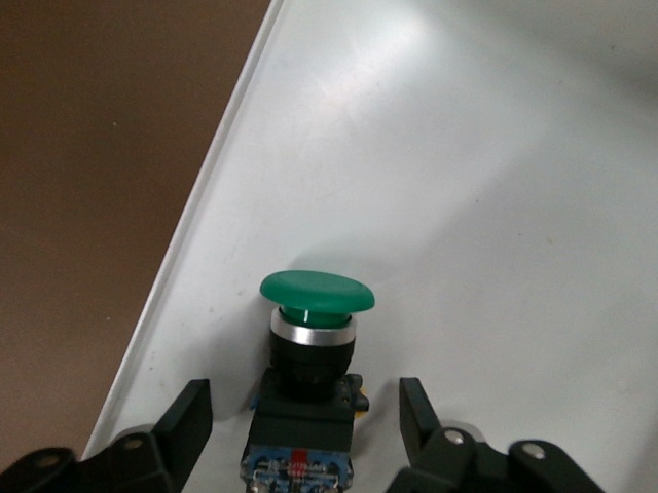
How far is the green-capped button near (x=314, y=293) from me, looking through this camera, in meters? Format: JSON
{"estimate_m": 0.127}
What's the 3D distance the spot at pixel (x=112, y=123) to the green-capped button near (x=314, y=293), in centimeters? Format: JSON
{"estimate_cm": 17.4}
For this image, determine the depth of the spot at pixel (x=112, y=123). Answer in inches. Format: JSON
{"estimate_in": 8.8}
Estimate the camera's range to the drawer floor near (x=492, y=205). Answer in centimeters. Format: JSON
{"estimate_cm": 15.8}
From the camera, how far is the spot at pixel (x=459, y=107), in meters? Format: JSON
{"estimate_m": 0.154}
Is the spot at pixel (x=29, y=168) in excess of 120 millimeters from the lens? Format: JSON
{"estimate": true}
